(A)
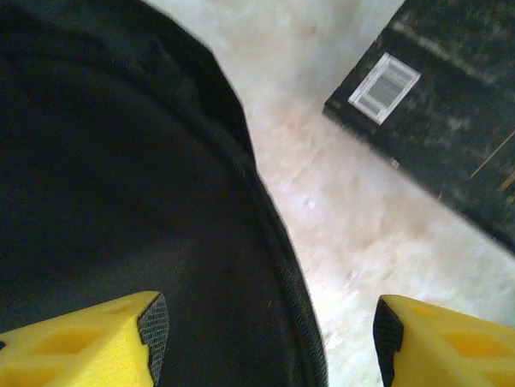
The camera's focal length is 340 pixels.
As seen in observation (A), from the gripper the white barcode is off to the right.
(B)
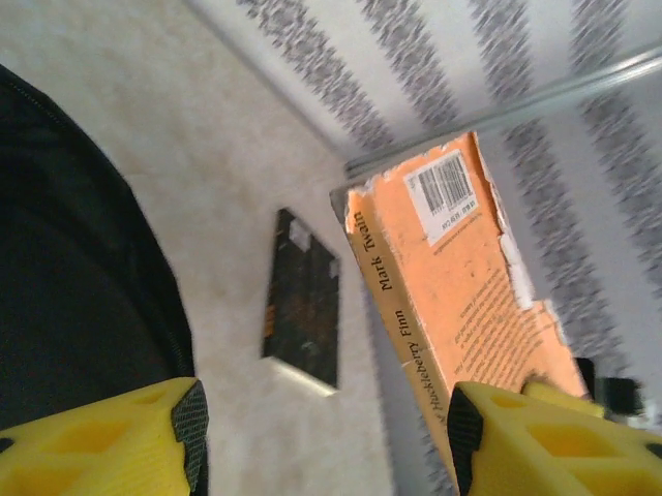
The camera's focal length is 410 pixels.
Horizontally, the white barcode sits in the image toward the right.
